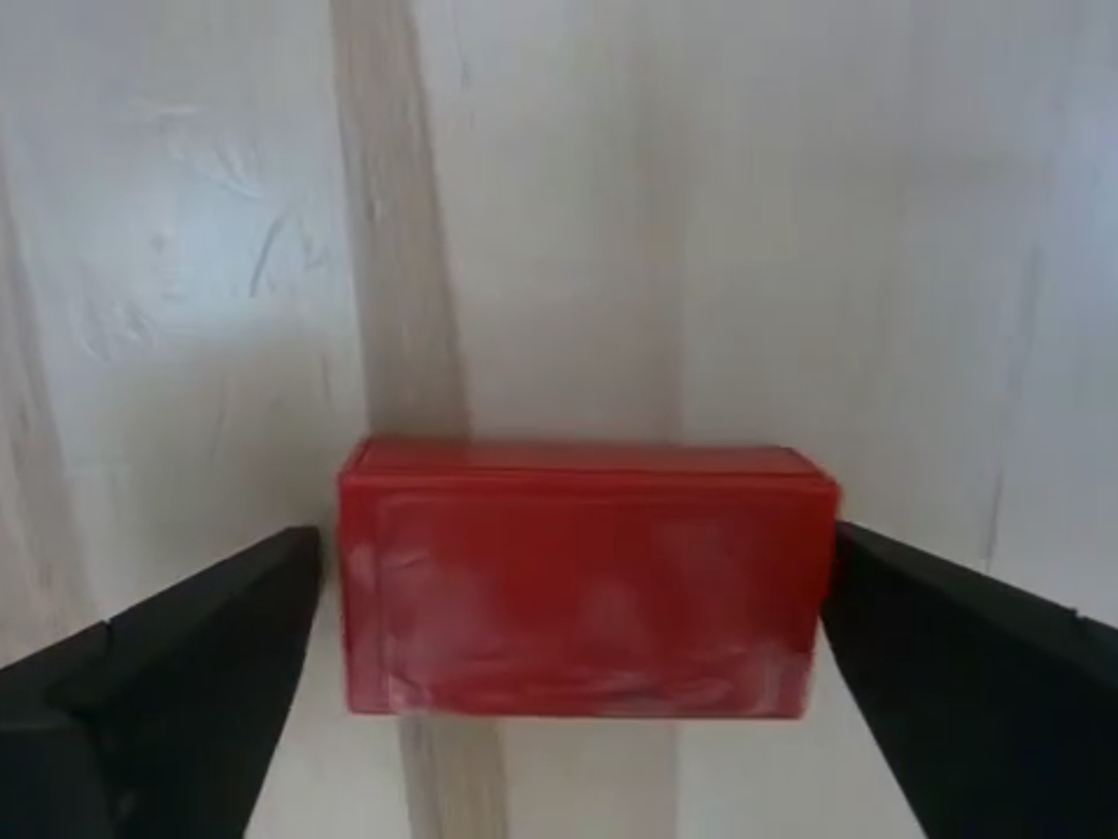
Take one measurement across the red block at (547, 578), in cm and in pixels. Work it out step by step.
True size ≈ 6.3 cm
Edges: (343, 574), (828, 584)
Size in the image = √((828 − 343)² + (584 − 574)²) = 485 px
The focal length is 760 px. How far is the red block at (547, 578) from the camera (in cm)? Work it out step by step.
Depth = focal length × true size ÷ size in the image = 760 × 6.3 ÷ 485 = 9.9 cm
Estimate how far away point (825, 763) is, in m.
0.127
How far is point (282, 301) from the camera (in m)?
0.103
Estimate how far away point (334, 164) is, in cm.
9.8
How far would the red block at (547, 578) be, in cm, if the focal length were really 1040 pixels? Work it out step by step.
Depth = focal length × true size ÷ size in the image = 1040 × 6.3 ÷ 485 = 13.5 cm
